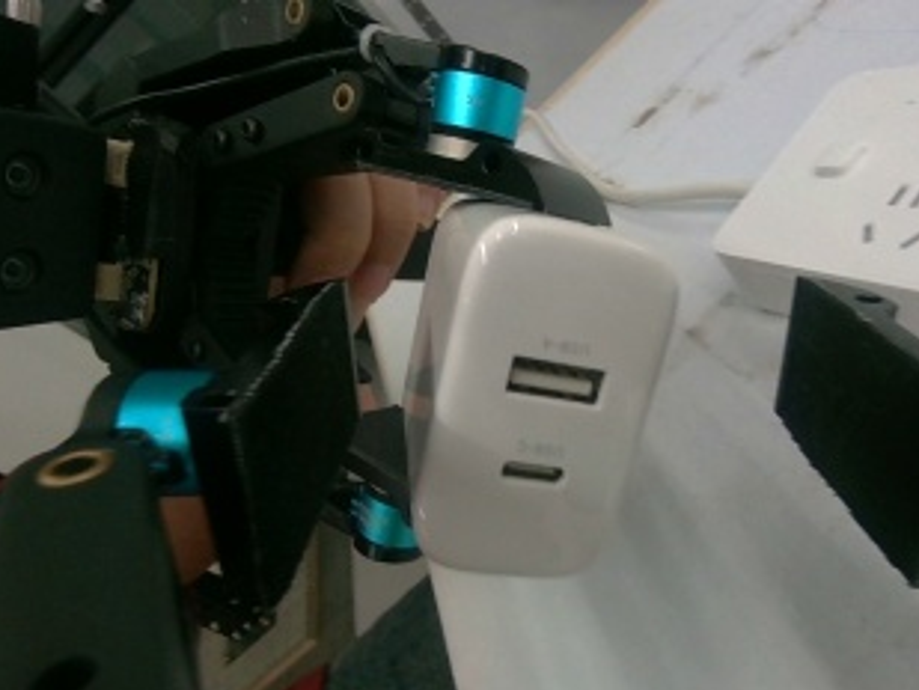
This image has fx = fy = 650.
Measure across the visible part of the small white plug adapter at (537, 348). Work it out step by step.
Actual span ≈ 4.8 cm
Endpoints: (486, 568), (567, 221)
Apparent span = √((567 - 486)² + (568 - 221)²) = 356 px
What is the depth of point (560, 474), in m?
0.086
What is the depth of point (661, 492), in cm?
21.1
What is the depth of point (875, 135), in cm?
20.3
